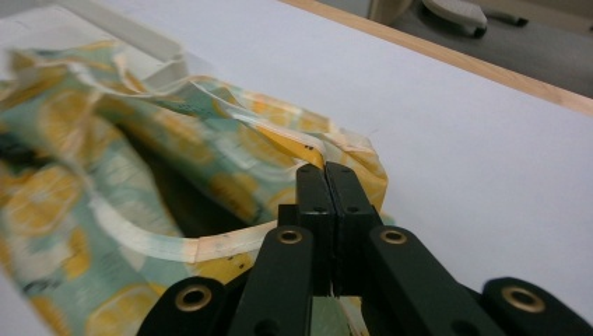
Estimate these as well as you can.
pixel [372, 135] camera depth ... 0.313 metres
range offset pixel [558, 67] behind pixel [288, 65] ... 1.079 metres
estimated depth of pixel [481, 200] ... 0.268 metres
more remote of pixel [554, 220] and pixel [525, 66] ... Pixel [525, 66]
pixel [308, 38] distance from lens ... 0.428 metres
